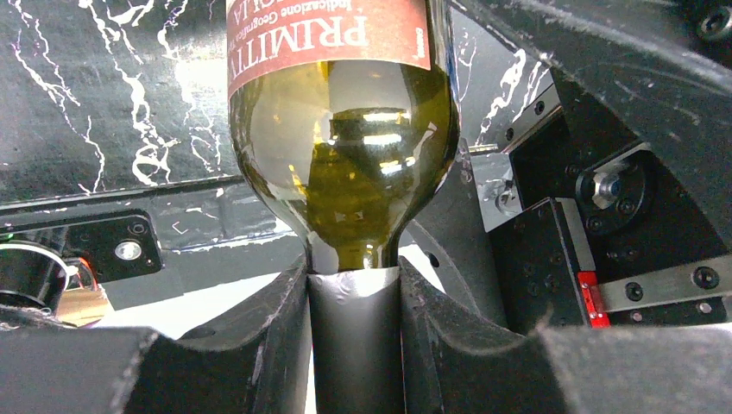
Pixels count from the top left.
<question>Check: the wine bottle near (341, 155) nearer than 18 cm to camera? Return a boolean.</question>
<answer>True</answer>
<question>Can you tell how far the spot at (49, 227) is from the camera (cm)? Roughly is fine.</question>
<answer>30</answer>
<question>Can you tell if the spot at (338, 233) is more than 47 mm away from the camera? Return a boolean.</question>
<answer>True</answer>
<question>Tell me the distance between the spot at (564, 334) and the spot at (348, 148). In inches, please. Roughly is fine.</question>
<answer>3</answer>
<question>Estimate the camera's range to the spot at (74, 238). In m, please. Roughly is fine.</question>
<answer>0.31</answer>
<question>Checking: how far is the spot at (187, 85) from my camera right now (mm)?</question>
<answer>278</answer>
